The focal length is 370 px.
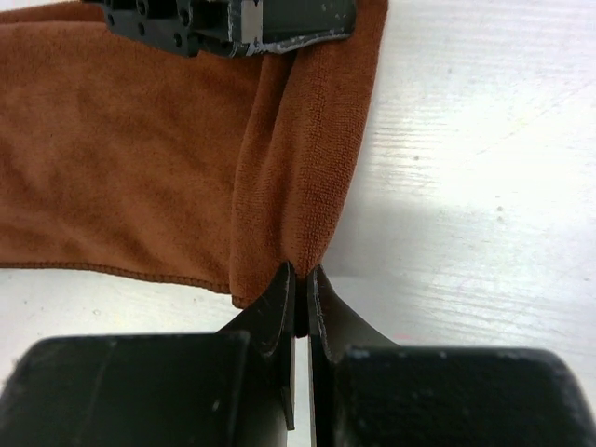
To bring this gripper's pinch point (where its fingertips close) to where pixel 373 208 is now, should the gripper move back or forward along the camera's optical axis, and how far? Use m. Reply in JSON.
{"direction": "forward", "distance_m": 0.034}

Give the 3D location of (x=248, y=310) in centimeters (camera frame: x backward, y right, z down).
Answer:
(-9.5, -1.5, 2.1)

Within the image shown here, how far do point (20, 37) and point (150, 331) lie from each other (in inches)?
7.27

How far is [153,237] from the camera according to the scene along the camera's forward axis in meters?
0.20

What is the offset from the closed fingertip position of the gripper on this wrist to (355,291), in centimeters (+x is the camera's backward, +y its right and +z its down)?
(-3.9, 2.7, 1.4)

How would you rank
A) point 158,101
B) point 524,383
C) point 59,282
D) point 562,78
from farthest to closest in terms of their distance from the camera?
point 59,282 → point 158,101 → point 562,78 → point 524,383

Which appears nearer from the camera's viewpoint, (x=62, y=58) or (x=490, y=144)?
(x=490, y=144)

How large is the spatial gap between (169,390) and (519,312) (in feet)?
0.59

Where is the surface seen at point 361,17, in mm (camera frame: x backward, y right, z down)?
(-168, 26, -98)

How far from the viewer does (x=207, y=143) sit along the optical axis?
0.615 feet

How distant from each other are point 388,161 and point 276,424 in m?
0.14

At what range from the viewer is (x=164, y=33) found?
100 mm

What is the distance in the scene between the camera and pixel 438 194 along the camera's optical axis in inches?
6.90

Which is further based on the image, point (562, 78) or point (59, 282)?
point (59, 282)

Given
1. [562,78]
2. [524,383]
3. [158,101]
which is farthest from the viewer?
[158,101]

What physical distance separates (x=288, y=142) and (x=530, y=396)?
0.446 feet

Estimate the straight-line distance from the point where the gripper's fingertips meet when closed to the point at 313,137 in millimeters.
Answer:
55

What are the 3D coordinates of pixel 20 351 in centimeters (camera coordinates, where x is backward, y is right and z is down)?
(-24.5, -19.4, 8.3)

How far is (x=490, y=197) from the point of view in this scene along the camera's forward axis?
170 mm

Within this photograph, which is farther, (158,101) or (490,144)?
(158,101)

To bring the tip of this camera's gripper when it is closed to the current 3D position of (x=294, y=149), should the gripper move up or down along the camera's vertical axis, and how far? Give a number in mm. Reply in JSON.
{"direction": "up", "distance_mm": 51}

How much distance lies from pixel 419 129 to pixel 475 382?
16.1cm

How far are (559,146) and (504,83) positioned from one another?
0.04 metres

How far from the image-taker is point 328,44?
0.16m

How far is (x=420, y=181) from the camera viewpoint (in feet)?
0.58

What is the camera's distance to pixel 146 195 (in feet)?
0.64

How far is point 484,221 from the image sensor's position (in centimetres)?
17.1
